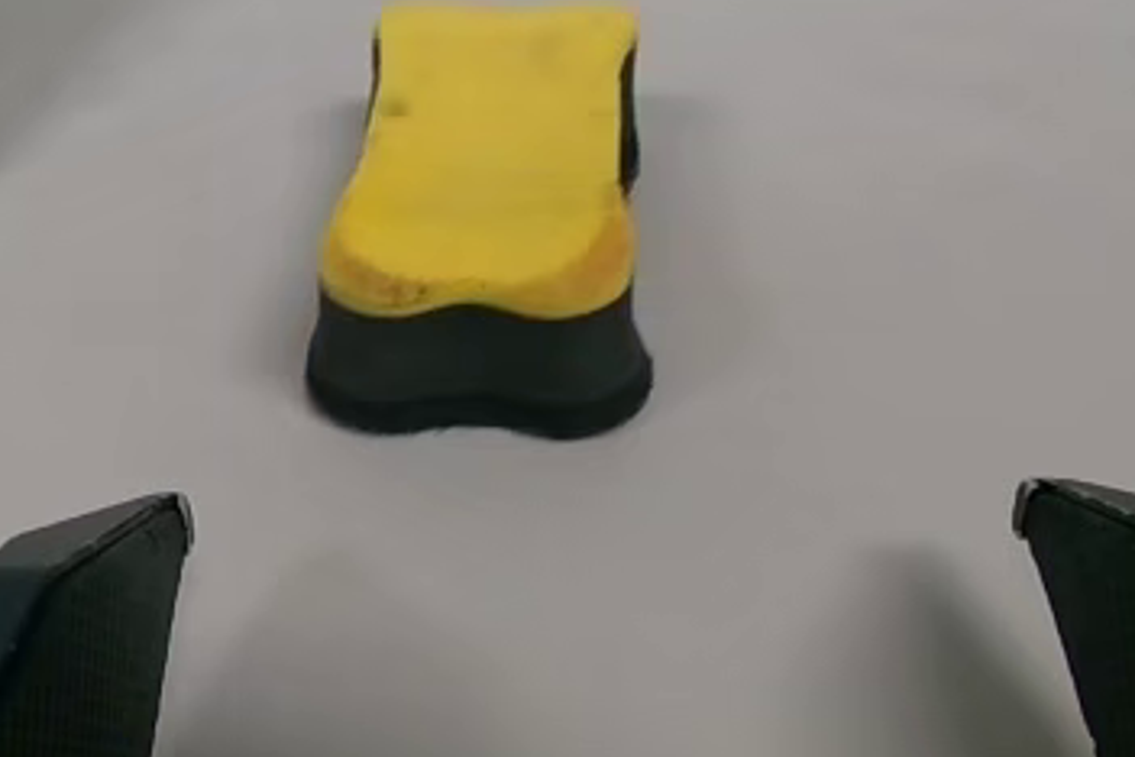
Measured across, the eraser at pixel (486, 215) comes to 31 mm.
